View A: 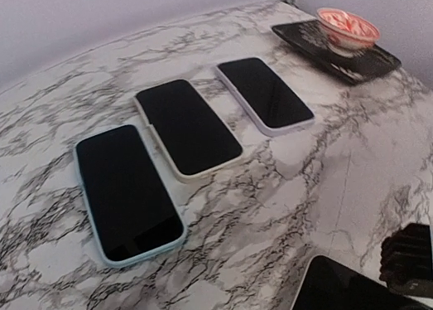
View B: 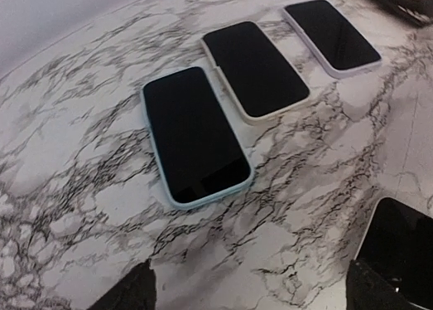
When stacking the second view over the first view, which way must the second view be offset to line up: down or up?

Down.

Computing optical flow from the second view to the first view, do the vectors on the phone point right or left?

Left.

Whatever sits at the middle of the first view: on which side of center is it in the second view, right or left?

Right.

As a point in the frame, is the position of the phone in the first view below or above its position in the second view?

Below.

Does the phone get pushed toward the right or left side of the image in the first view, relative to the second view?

Left.

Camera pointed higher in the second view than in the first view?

No.

